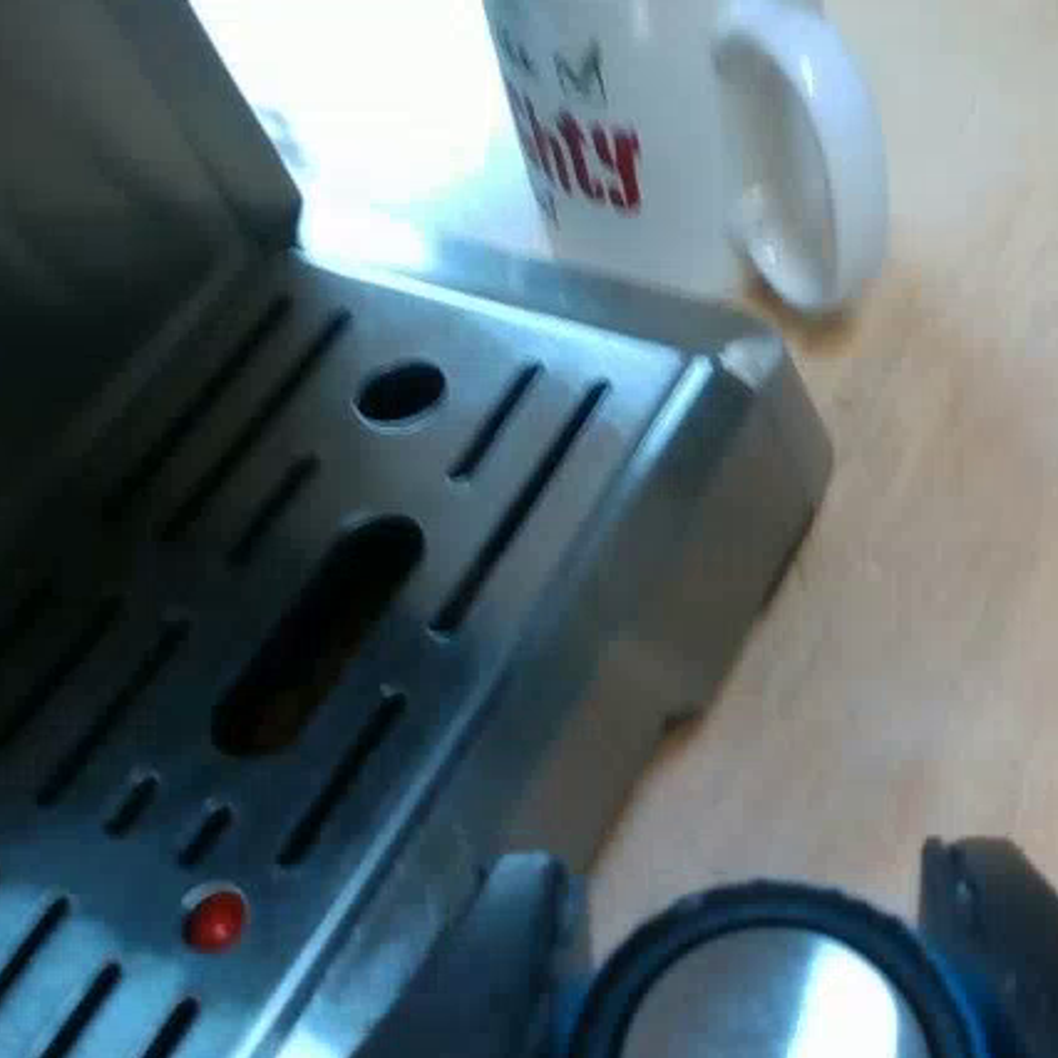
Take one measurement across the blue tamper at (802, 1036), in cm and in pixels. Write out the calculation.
Real size ≈ 2.5 cm
Edge pixels: (572, 1036), (989, 1036)
Apparent size = 989 - 572 = 417 px
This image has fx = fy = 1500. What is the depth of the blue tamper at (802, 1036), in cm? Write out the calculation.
Distance = focal length · real size / apparent size = 1500 · 2.5 / 417 = 9.0 cm
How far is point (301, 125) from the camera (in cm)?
46.2
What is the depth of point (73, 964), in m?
0.243
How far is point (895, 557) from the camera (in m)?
0.341
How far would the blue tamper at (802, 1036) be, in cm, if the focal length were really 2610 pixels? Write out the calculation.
Distance = focal length · real size / apparent size = 2610 · 2.5 / 417 = 15.6 cm
